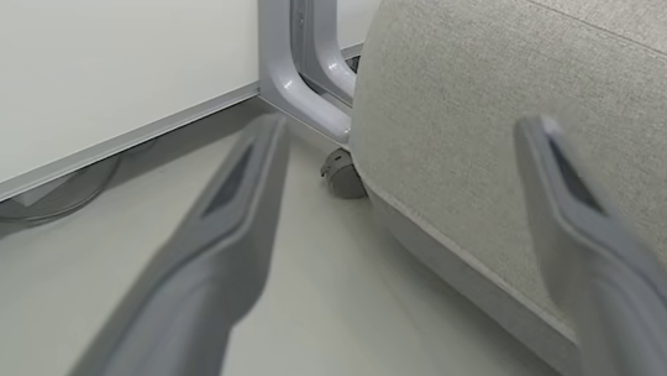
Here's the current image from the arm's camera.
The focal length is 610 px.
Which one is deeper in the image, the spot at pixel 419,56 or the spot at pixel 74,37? the spot at pixel 74,37
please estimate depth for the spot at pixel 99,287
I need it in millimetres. 636 mm
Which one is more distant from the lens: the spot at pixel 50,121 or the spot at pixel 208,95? the spot at pixel 208,95
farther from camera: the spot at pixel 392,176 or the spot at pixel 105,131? the spot at pixel 105,131
